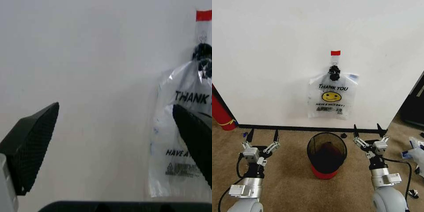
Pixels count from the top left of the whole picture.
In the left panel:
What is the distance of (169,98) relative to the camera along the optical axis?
460 mm

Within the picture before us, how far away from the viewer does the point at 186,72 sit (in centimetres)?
46.1

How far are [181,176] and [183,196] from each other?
6.5 centimetres

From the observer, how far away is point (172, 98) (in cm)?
46.2

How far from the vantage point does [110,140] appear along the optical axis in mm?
512

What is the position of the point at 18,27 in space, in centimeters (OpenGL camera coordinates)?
(-28.9, 19.5, -46.7)

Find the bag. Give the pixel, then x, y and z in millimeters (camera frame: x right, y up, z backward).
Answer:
[168, 128], at (198, -53, -454)

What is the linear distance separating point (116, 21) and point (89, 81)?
0.171 metres

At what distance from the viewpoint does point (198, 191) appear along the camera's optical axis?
0.515 meters

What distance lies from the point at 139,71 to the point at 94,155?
0.273 metres

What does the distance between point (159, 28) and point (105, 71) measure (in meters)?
0.207

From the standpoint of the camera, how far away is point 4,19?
0.464 m

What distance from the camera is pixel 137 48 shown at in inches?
18.72

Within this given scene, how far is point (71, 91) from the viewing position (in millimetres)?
491

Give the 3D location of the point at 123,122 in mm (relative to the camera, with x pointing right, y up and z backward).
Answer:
(62, -45, -505)
